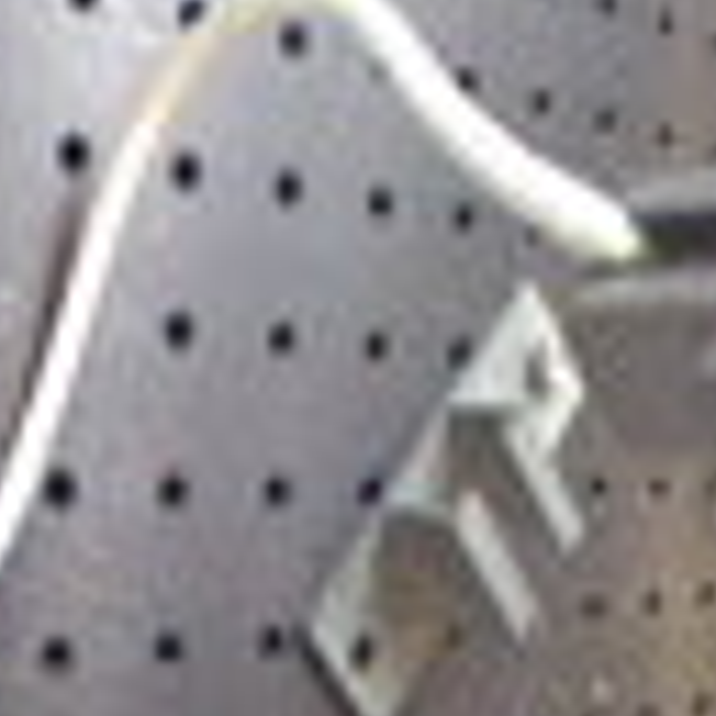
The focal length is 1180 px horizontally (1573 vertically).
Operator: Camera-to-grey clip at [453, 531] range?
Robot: 0.252 metres
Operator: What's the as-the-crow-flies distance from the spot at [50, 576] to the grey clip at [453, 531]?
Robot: 0.085 metres
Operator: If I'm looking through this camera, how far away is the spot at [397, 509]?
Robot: 0.264 metres
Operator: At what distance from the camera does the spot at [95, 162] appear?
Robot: 0.229 metres
